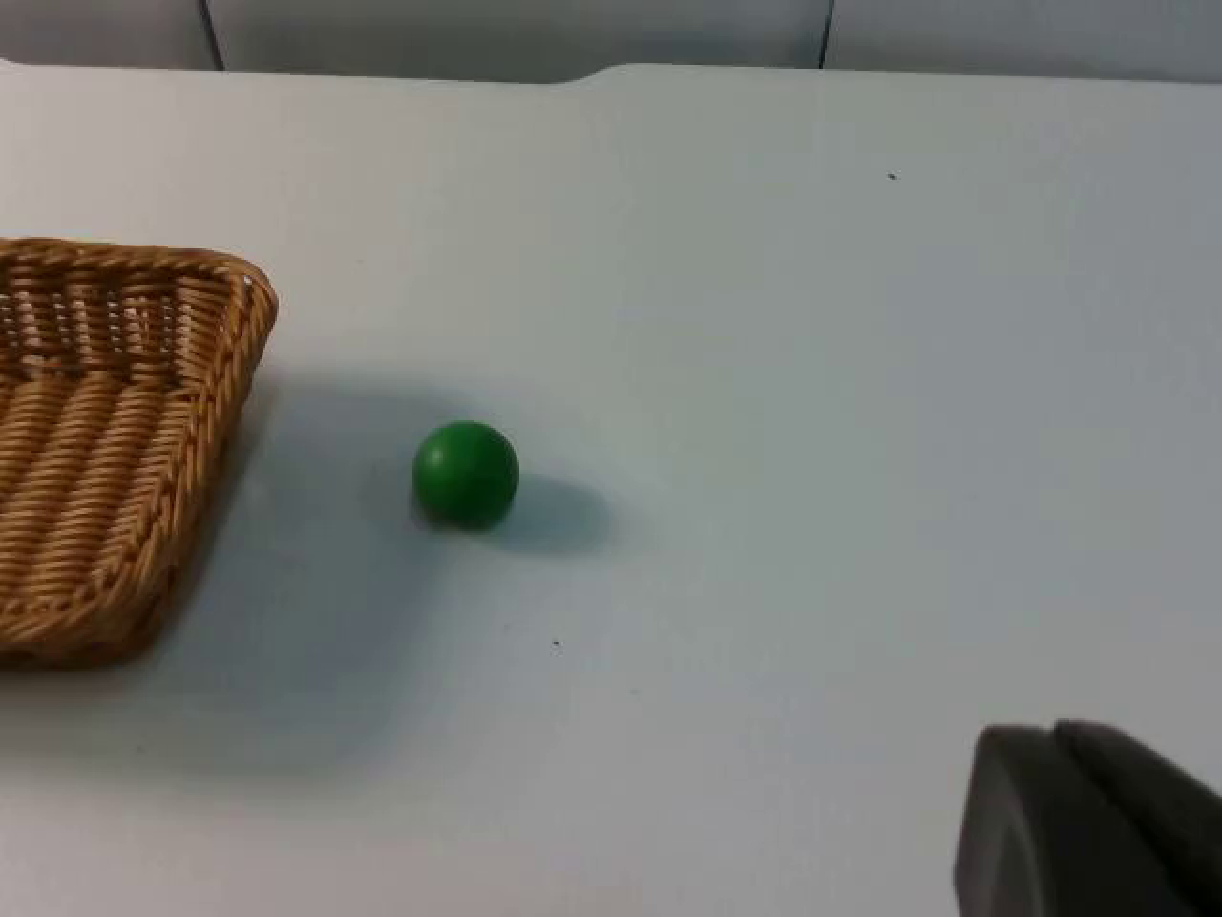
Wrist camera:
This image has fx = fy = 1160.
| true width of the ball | 4.4 centimeters |
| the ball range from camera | 46.6 centimeters |
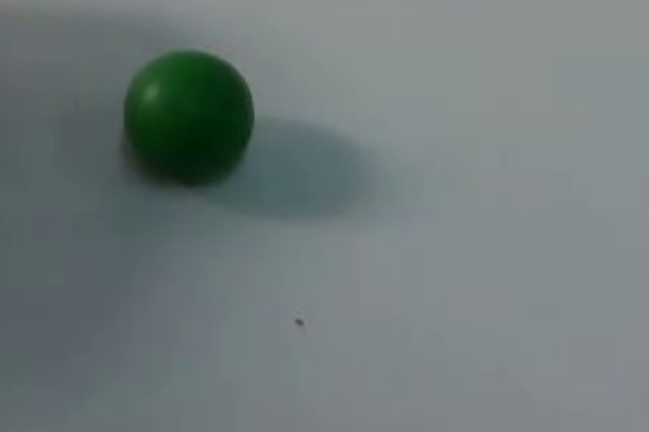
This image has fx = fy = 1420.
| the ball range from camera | 46.5 centimeters |
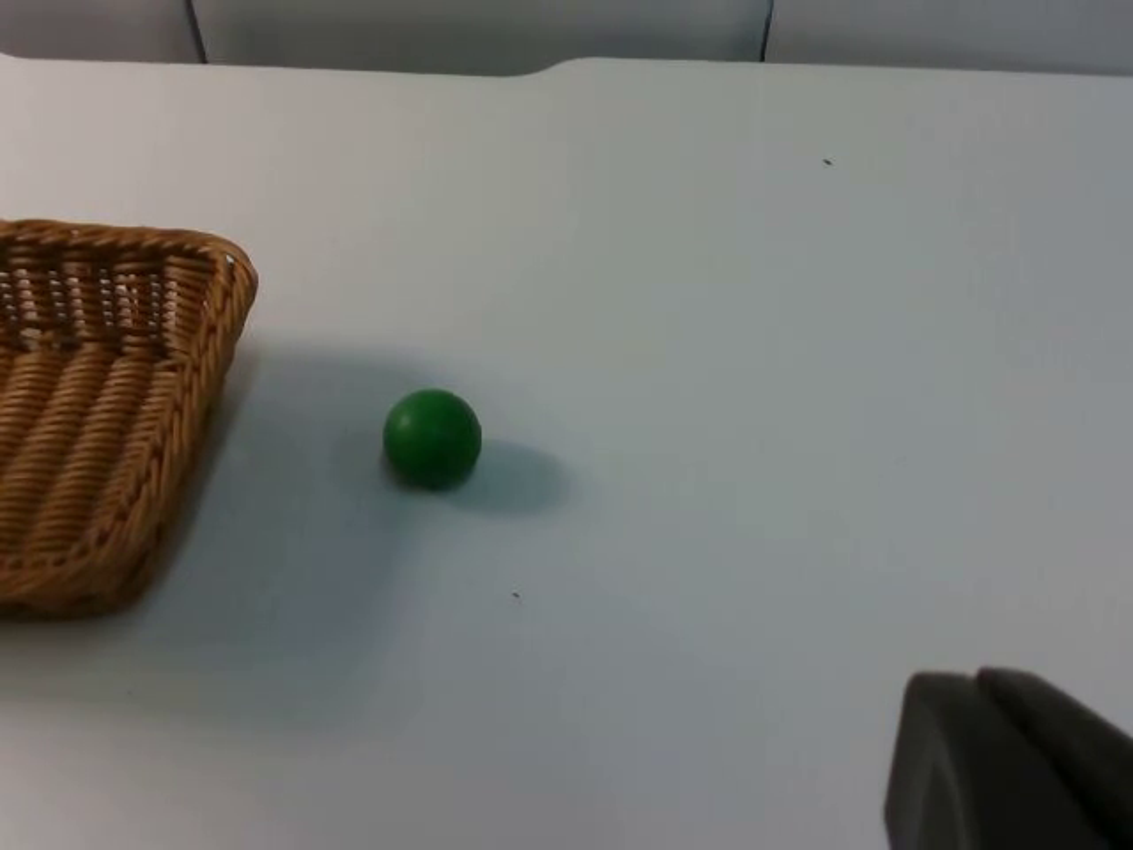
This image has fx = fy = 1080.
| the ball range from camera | 46.5 centimeters |
